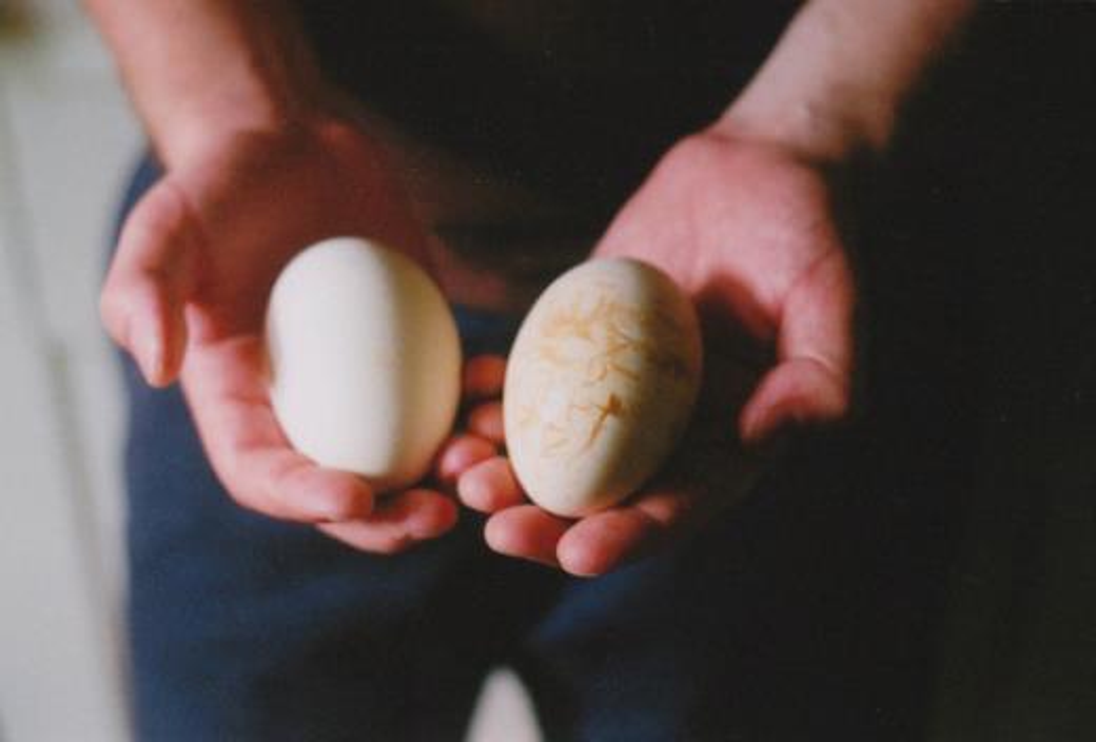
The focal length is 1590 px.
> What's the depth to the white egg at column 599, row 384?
The depth is 0.500 metres.
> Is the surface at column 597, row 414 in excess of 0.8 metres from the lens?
No.
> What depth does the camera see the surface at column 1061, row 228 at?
I'd say 0.646 metres.
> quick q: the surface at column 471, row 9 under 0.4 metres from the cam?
No.
